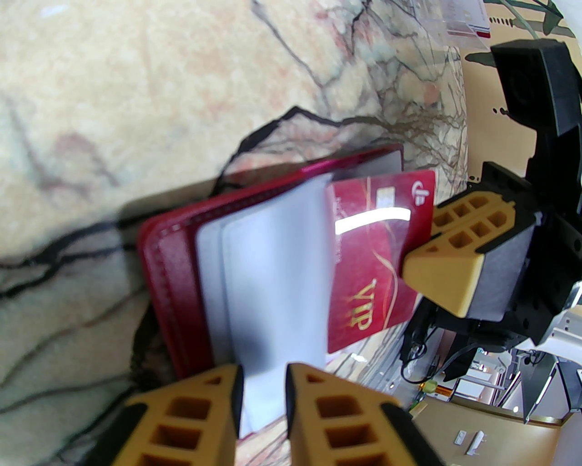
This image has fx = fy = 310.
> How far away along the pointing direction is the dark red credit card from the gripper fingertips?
~3.9cm
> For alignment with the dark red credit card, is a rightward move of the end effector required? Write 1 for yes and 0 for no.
1
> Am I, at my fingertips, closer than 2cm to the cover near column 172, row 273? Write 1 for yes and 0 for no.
0
